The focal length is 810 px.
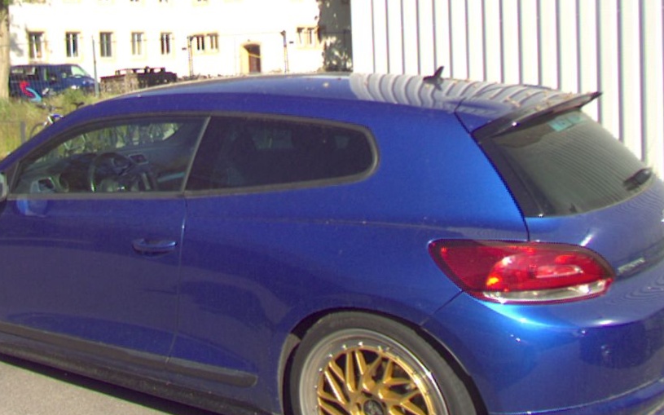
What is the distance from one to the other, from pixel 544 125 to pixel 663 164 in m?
0.51

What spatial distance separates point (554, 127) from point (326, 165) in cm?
73

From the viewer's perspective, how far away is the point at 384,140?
2.84 meters

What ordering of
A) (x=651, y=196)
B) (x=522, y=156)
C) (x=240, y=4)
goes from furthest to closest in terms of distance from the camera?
1. (x=240, y=4)
2. (x=651, y=196)
3. (x=522, y=156)

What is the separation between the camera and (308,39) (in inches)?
2057

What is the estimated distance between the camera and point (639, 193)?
9.36ft

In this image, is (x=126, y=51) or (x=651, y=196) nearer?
(x=651, y=196)

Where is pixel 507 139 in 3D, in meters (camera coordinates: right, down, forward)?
(0.54, -0.22, 2.77)

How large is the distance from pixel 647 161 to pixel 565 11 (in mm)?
4327

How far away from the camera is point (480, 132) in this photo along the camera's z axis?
278 cm

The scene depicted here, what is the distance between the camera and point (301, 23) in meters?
51.3

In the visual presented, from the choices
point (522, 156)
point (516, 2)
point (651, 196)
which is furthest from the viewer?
point (516, 2)

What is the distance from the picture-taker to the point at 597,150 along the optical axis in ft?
9.16

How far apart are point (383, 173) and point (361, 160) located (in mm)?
88

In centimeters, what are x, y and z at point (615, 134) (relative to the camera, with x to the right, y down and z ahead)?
(93, -25, 303)

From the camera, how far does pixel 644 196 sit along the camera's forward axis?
9.31 feet

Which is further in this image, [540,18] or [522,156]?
[540,18]

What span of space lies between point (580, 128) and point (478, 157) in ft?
1.29

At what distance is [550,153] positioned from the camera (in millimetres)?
2646

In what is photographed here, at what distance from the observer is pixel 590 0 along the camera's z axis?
6861 millimetres

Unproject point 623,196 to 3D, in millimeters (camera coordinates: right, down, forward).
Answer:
(875, -48, 2814)

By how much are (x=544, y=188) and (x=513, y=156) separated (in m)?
0.13

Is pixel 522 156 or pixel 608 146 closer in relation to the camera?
pixel 522 156
